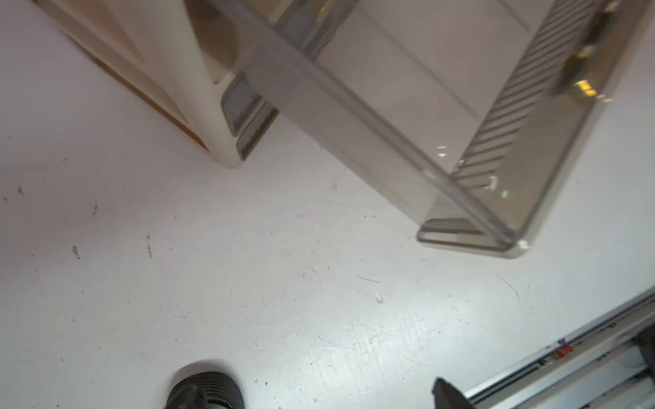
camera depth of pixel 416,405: 318mm
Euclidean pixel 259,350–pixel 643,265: 380mm
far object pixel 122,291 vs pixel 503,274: pixel 503,274
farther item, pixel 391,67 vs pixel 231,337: pixel 391,67
